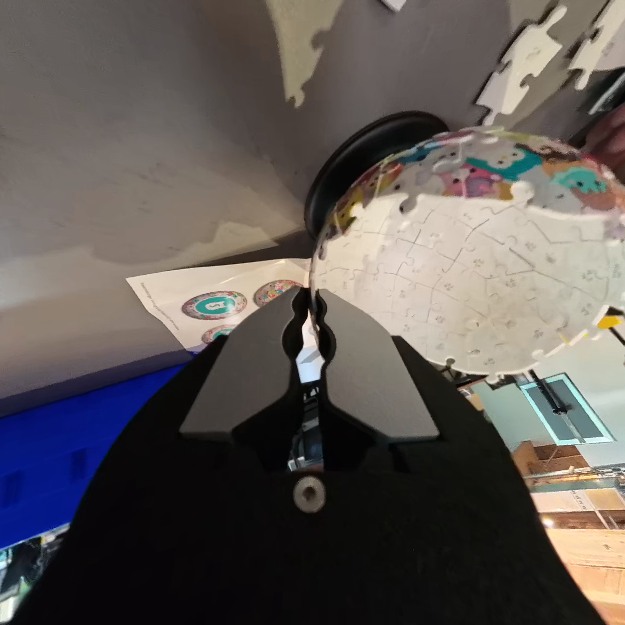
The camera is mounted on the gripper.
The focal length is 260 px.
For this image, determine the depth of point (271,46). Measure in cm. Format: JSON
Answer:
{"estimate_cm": 8.4}
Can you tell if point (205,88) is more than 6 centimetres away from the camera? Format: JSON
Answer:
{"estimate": true}
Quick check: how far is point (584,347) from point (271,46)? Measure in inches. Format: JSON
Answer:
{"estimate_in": 257.2}
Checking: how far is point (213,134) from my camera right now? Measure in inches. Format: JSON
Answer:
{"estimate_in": 4.0}
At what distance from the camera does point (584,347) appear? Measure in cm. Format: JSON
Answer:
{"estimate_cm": 454.3}
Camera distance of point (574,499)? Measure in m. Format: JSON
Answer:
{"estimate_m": 3.784}
